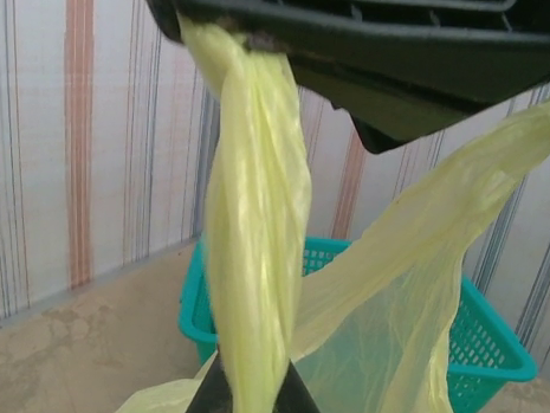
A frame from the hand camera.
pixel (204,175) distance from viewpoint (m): 0.874
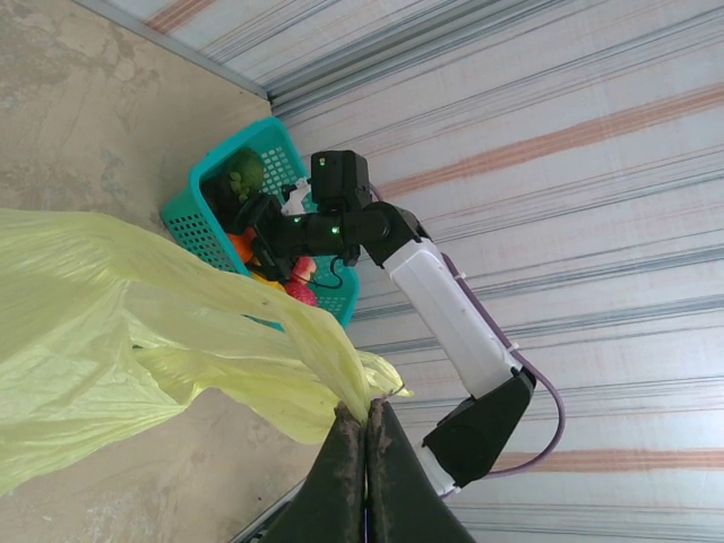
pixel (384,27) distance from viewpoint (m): 0.781
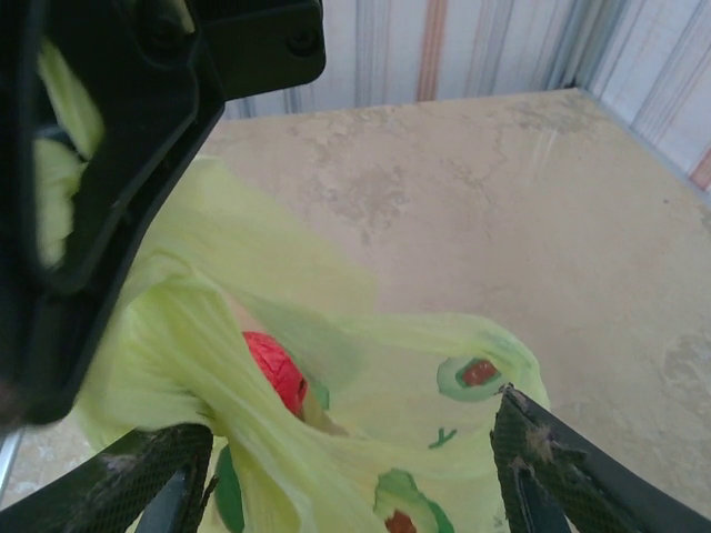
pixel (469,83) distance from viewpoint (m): 0.742
